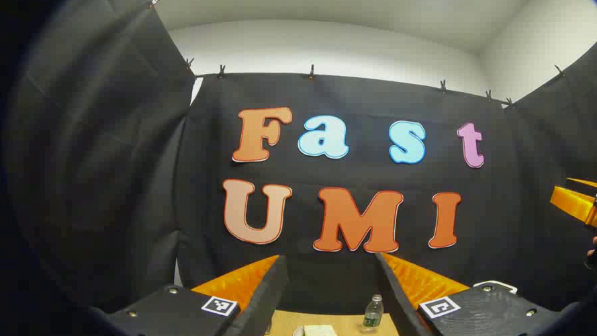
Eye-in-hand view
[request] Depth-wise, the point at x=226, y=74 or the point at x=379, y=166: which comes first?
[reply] the point at x=379, y=166
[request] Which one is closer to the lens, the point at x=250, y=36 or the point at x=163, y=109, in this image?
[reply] the point at x=163, y=109
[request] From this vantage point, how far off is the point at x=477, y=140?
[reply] 0.810 m
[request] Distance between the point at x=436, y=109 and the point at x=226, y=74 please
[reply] 1.257 m
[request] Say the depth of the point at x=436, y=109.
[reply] 0.918 m
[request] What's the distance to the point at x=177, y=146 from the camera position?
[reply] 0.902 m
